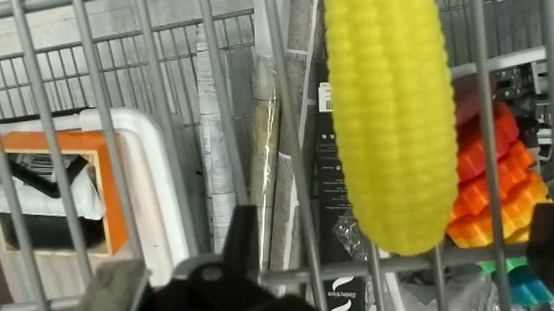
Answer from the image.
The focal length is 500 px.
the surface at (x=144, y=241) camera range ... 63 cm
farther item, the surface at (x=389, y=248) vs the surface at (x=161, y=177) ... the surface at (x=161, y=177)
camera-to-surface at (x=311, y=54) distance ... 69 cm
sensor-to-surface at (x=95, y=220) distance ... 57 cm
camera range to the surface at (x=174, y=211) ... 61 cm
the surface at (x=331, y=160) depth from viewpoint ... 63 cm
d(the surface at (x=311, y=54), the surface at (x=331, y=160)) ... 16 cm
